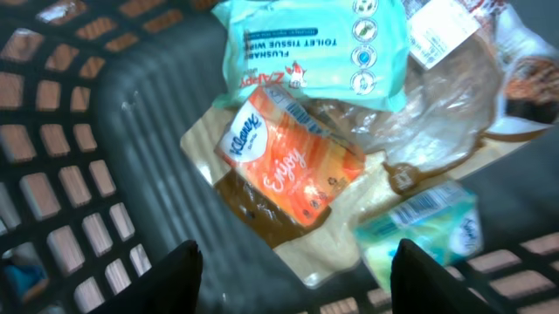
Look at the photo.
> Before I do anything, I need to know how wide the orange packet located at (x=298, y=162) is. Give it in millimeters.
52 millimeters
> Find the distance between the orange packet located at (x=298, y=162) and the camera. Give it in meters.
0.158 meters
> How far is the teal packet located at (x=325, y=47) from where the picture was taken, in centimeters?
16.7 centimeters
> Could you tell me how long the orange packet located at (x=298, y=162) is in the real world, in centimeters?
7.2 centimeters
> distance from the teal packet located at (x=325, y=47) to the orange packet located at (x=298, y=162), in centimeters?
7.0 centimeters
